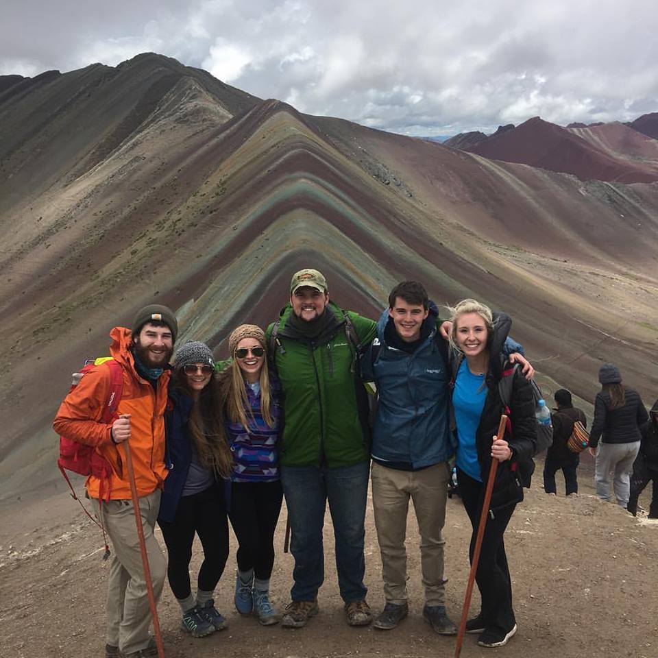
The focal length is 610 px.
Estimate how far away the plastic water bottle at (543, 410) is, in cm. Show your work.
Endpoints: (541, 398), (544, 425)
Actual span ≈ 16.2 cm
Apparent span = √((544 - 541)² + (425 - 398)²) = 27 px
Distance = focal length × actual span / apparent span = 610 × 16.2 / 27 = 366.0 cm
